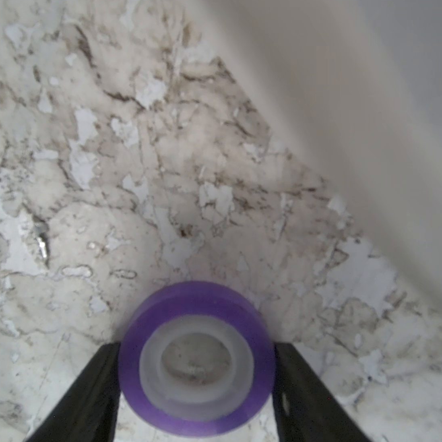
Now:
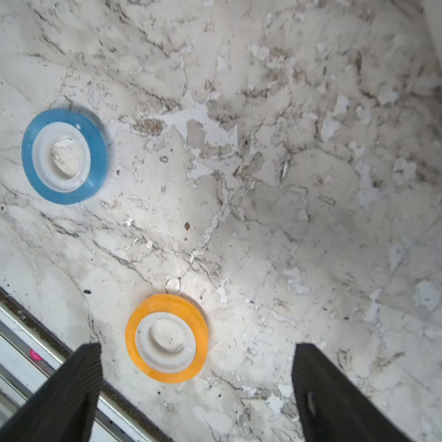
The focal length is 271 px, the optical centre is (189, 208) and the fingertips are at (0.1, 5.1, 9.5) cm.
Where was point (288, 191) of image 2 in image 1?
[64, 277]
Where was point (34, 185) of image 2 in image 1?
out of view
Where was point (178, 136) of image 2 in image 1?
out of view
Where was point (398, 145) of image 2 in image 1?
[194, 165]
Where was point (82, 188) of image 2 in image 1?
out of view
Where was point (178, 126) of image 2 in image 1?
out of view
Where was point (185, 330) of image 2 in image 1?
out of view
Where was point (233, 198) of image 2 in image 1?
out of view
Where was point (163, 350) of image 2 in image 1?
out of view
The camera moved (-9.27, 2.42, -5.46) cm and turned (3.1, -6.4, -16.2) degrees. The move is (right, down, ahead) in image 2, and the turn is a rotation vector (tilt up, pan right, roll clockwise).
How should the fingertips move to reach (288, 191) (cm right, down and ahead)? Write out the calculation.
Match in image 1: (64, 277)
Lens distortion: small
Corrected for the turn = (64, 277) rotated by (-3.1, 6.4, 16.2) degrees = (82, 257)
Shift in x = 82 − 288 = -206 px
Pixels from centre = 82 − 189 = -107 px
Depth = (focal length × move right − pixels from centre × move ahead) / shift = (271 × (-9.27) − (-107) × (-5.46)) / (-206) = (-2512.17 − 584.22) / (-206) = -3096.39 / (-206) = 15.0 cm
Right of the camera = (x − centre x) × depth / focal length = (288 − 189) × 15.0 / 271 = 5.5 cm
Down from the camera = (y − centre y) × depth / focal length = (191 − 208) × 15.0 / 271 = -0.9 cm
Offset = (right, down, depth) − fingertips = (5.5, -0.9, 15.0) − (0.1, 5.1, 9.5) = (5.4, -6.0, 5.5) cm
Between the fingers? no
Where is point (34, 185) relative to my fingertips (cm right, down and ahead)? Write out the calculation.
Match in image 1: out of view, so can't triangulate
Depth ≈ 17.0 cm
Right of the camera = (x − centre x) × depth / focal length = (34 − 189) × 17.0 / 271 = -9.7 cm
Down from the camera = (y − centre y) × depth / focal length = (185 − 208) × 17.0 / 271 = -1.4 cm
Offset = (right, down, depth) − fingertips = (-9.7, -1.4, 17.0) − (0.1, 5.1, 9.5) = (-9.8, -6.5, 7.5) cm
Between the fingers? no
